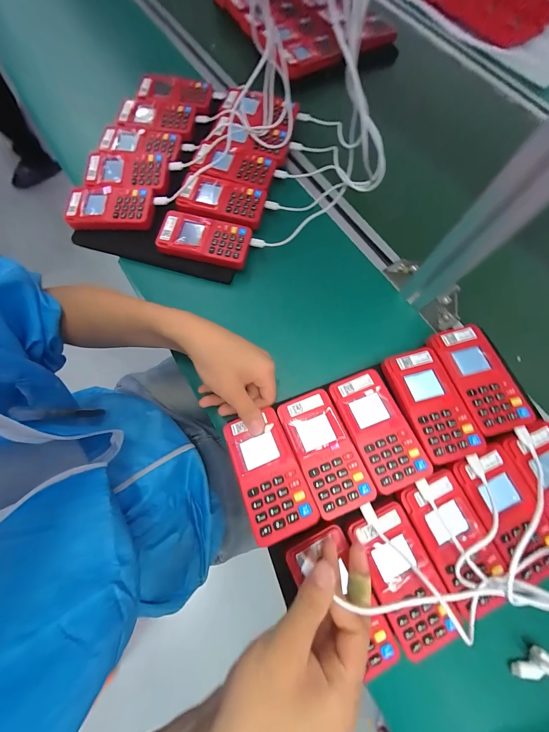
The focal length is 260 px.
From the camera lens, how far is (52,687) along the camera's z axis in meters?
0.16

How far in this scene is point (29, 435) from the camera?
0.20 m

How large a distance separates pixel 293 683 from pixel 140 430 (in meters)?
0.34

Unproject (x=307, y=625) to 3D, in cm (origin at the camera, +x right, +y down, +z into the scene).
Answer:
(2.3, 17.8, 17.6)

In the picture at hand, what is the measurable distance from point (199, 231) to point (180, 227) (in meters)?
0.03

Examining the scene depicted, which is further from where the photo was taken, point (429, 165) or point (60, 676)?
point (429, 165)

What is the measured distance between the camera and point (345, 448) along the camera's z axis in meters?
0.27

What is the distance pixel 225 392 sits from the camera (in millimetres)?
265

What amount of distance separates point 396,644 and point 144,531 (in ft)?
0.99

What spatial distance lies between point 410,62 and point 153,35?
0.47 metres

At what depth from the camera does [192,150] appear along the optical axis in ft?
1.29

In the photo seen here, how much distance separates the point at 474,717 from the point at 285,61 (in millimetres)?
875

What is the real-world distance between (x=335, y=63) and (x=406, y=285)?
42.0 centimetres

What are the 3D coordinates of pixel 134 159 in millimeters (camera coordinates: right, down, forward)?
(-199, -295, 366)

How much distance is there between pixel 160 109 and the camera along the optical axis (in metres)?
0.40

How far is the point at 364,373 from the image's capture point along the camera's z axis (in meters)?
0.29

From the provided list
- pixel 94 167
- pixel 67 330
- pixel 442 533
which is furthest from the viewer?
pixel 94 167

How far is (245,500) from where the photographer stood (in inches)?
9.47

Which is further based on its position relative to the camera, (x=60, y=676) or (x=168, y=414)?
(x=168, y=414)

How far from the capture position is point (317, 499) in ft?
0.82

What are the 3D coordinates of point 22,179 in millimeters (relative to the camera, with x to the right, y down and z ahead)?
(-1072, -793, 1094)

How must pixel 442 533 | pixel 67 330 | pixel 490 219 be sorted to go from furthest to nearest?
pixel 67 330
pixel 442 533
pixel 490 219
